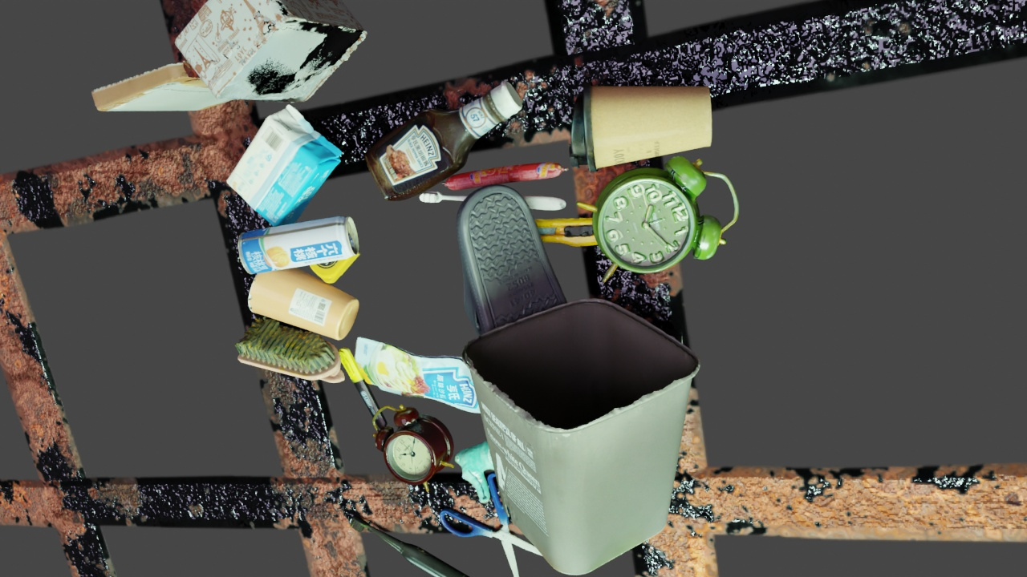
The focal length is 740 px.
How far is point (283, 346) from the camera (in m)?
0.950
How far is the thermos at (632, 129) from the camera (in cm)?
76.3
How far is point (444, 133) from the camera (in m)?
0.830
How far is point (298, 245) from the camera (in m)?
0.876
